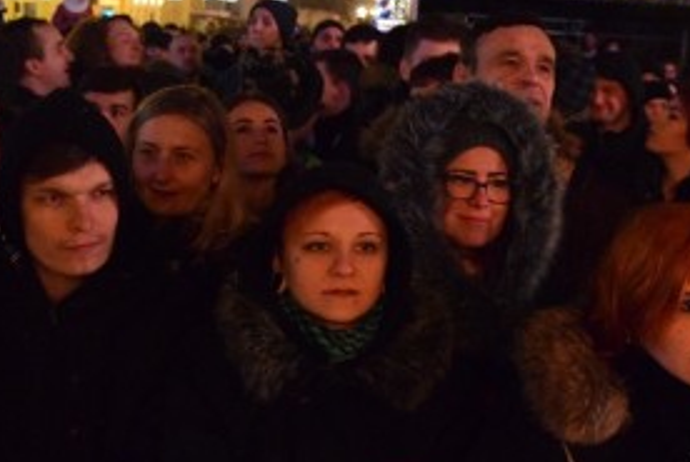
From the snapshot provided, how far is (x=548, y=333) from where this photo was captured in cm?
307

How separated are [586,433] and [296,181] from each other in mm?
950

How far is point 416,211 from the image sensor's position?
12.8ft

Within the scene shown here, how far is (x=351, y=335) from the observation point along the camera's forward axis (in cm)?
312

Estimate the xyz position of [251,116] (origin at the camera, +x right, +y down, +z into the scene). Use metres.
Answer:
(-0.41, -0.50, 5.44)

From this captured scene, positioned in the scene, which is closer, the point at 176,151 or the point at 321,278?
the point at 321,278

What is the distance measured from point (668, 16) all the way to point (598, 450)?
15320 millimetres

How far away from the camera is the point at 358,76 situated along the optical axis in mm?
9150

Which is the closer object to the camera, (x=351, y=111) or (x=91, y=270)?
(x=91, y=270)

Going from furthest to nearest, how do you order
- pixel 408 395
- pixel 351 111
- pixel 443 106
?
1. pixel 351 111
2. pixel 443 106
3. pixel 408 395

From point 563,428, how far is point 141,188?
196 cm

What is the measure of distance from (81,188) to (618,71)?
5584 millimetres

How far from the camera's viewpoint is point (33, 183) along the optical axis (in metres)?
3.21

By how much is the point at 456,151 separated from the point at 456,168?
56mm

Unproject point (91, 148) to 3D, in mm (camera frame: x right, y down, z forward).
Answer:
(-672, -218, 3276)

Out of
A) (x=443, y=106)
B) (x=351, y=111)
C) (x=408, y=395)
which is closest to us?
(x=408, y=395)

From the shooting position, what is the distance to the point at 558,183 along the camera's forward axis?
4.04 metres

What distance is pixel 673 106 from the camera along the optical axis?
23.7 ft

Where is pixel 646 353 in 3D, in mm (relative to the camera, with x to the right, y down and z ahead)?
(699, 285, 3055)

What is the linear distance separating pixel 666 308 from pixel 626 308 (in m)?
0.09

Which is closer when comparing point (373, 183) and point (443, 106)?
point (373, 183)

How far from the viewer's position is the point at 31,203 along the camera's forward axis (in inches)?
126

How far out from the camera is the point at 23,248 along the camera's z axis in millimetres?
3218
